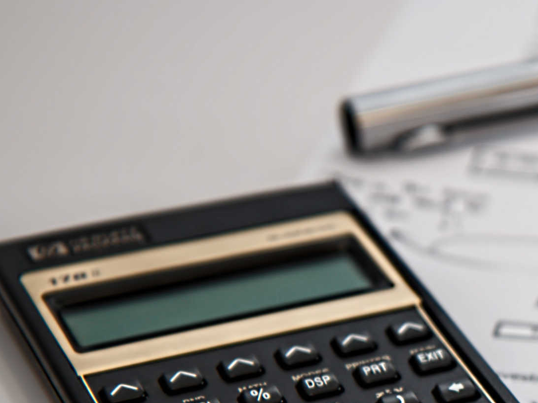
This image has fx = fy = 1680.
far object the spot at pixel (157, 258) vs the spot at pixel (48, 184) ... the spot at pixel (48, 184)
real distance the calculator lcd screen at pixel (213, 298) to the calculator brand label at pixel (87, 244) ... 0.033m
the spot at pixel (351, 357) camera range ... 0.351m
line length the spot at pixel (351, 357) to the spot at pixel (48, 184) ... 0.132m
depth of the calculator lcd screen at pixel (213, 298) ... 0.366m
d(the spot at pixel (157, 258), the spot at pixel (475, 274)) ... 0.077m
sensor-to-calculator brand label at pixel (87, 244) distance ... 0.374m
